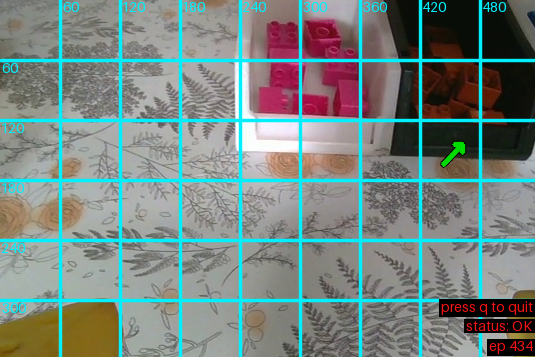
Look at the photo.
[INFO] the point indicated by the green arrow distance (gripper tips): 258 mm
